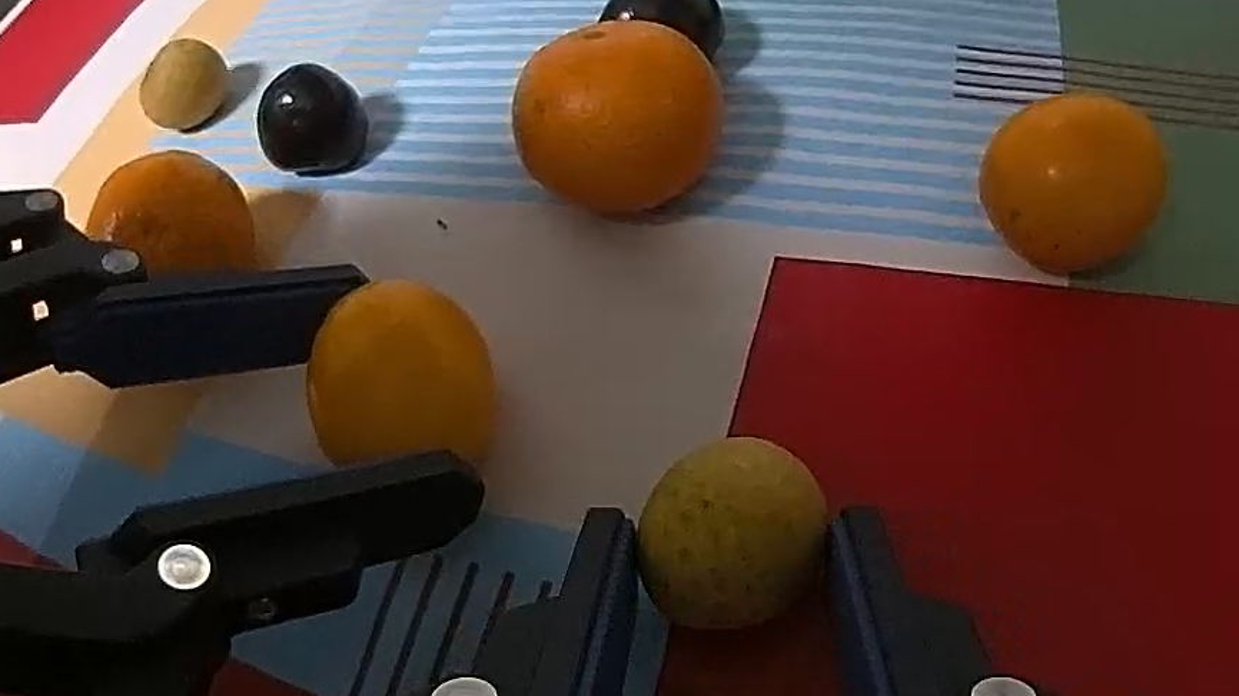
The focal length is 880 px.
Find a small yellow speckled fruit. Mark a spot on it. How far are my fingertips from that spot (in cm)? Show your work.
Where the fingertips would meet: pixel (737, 538), depth ≈ 12.9 cm
Small yellow speckled fruit: pixel (733, 532), depth ≈ 10.9 cm
Forward = object depth − fingertip depth = 10.9 − 12.9 = -2.0 cm
Right of the fingertips ≈ -0.1 cm
Down from the fingertips ≈ -0.7 cm
Total distance = √(forward² + right² + down²) = √((-2.0)² + (-0.1)² + (-0.7)²) = 2.1 cm
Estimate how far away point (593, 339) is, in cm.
15.7
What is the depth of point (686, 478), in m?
0.114
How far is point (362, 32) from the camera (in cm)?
23.5
